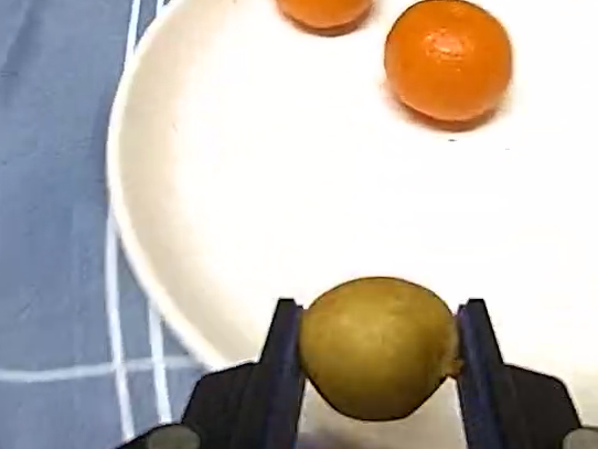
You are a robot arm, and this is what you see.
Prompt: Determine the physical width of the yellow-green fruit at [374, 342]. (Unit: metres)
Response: 0.026 metres

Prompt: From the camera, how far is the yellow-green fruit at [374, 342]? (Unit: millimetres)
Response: 104 millimetres

